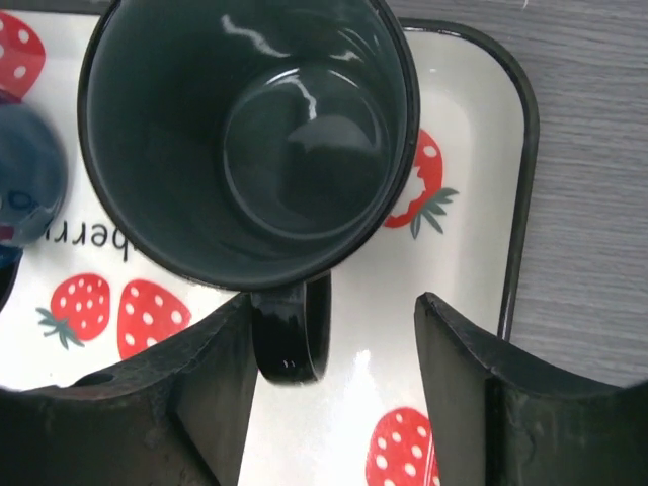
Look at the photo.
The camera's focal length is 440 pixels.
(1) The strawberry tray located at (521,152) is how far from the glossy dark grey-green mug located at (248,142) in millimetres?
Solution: 113
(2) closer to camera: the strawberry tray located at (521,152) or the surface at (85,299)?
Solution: strawberry tray located at (521,152)
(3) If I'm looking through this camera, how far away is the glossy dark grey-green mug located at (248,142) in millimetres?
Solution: 174
